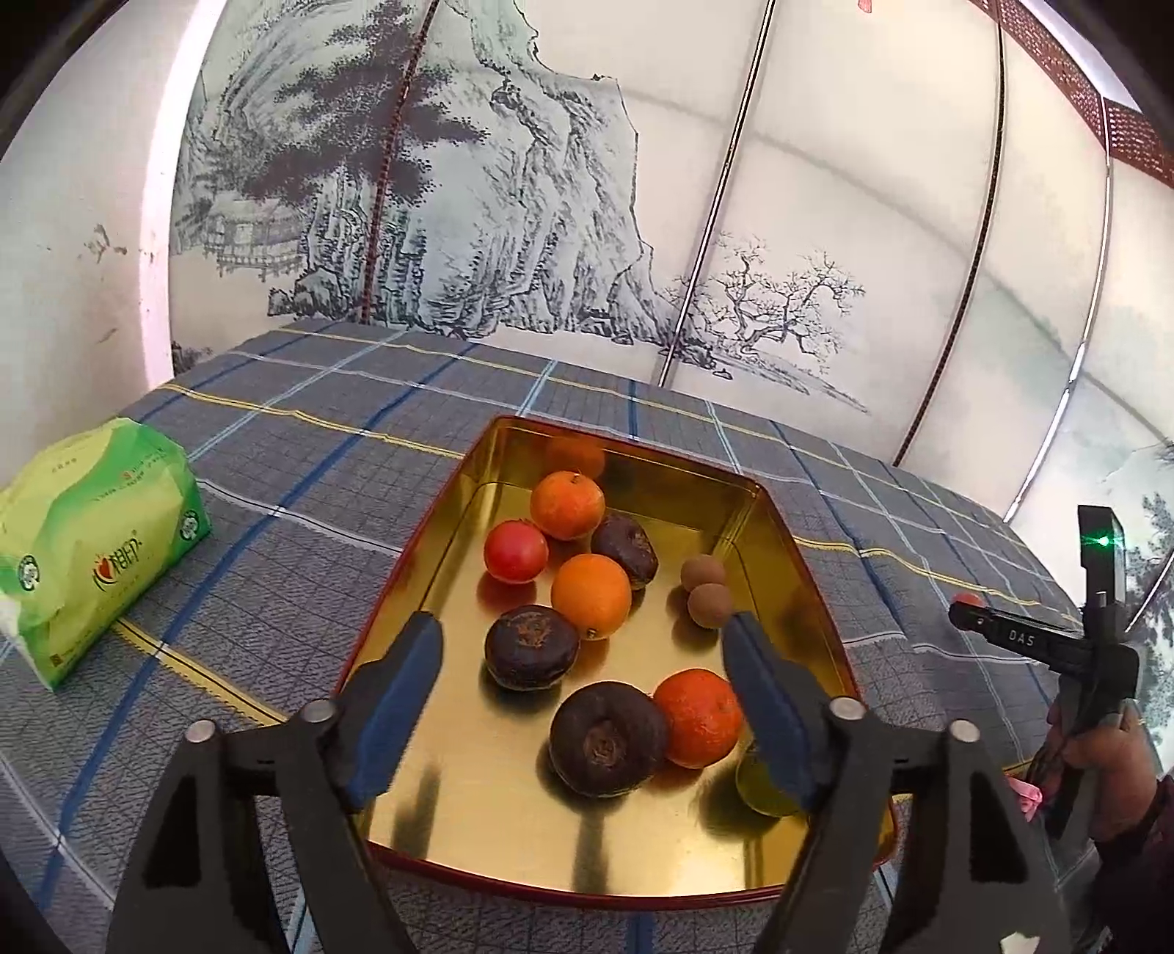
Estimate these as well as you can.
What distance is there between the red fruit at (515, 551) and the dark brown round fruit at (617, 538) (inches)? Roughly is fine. ~2 in.
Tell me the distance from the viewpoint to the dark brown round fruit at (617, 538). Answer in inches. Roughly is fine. ~9 in.
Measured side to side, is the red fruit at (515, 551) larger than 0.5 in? Yes.
